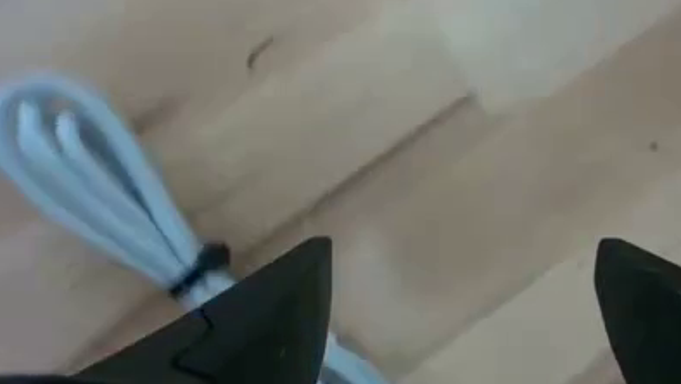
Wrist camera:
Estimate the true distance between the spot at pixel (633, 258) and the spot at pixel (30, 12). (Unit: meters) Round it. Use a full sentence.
The spot at pixel (30, 12) lies at a distance from the spot at pixel (633, 258) of about 0.14 m.

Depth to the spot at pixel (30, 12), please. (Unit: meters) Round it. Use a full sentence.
The camera sees the spot at pixel (30, 12) at a depth of 0.13 m.

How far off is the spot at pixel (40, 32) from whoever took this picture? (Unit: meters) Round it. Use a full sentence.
Measured from the camera, the spot at pixel (40, 32) is 0.14 m away.

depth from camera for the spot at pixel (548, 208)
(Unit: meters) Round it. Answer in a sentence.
The camera's distance to the spot at pixel (548, 208) comes out to 0.16 m.

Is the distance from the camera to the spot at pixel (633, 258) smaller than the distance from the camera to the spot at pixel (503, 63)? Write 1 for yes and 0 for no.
1

